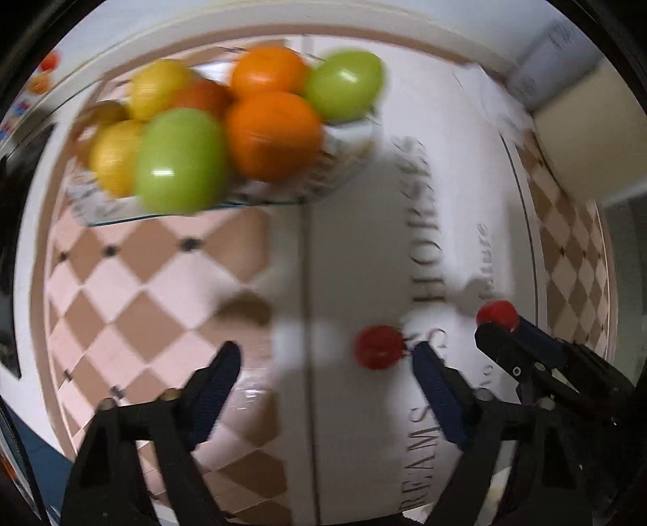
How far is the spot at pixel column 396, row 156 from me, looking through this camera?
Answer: 0.180 m
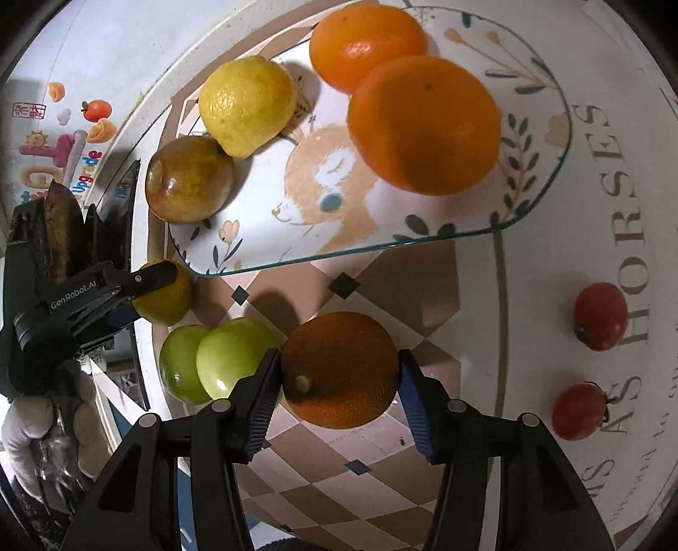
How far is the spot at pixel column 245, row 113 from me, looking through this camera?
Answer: 0.110 m
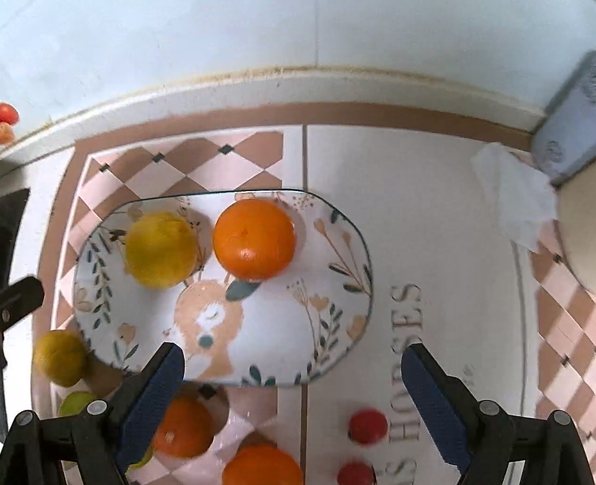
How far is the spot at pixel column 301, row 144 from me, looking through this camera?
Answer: 0.288 m
